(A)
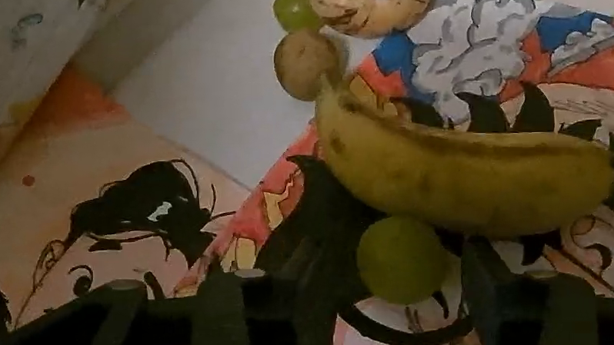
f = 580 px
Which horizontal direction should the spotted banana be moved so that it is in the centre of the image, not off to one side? Left.
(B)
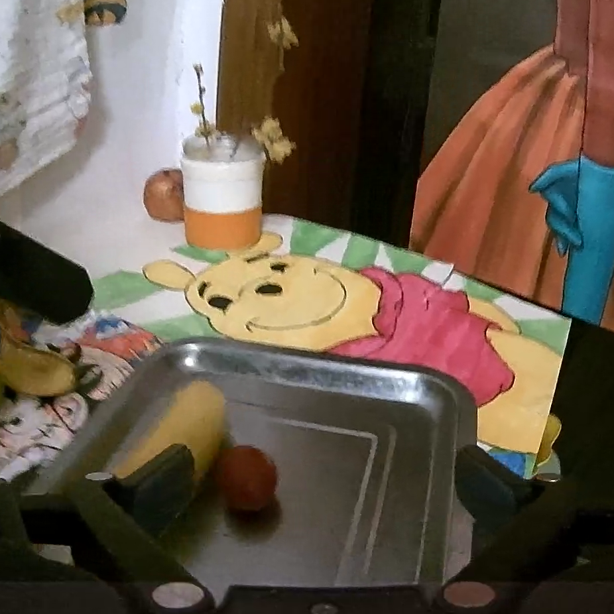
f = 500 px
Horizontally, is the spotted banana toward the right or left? Left.
